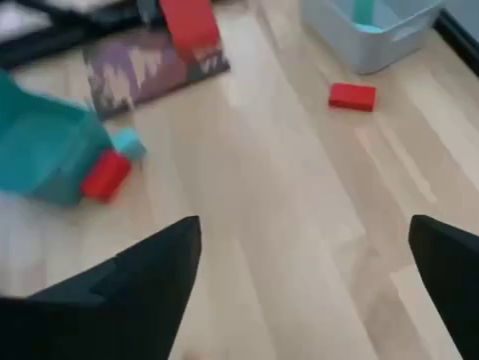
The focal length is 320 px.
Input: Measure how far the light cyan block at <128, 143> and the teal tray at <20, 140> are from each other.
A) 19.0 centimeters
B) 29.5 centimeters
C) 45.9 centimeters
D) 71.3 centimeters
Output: A
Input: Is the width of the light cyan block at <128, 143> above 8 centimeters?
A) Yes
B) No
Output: B
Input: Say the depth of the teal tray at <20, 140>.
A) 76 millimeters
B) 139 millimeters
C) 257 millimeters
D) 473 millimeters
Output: D
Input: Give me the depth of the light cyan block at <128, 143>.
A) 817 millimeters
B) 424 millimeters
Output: B
